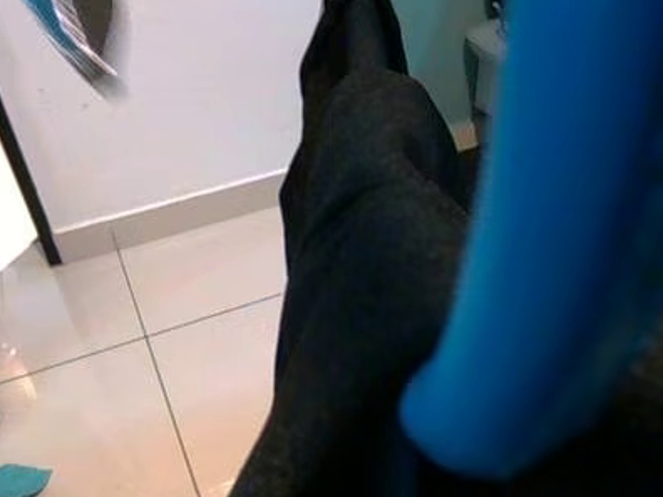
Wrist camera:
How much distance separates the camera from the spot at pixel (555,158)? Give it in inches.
2.9 in.

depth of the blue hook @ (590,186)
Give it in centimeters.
7.1 cm.

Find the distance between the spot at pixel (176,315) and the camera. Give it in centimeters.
135.5 cm.

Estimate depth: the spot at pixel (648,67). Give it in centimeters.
7.1 cm.

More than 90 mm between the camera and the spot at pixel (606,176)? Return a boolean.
False

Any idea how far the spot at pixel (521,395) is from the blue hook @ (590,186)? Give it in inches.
0.9 in.

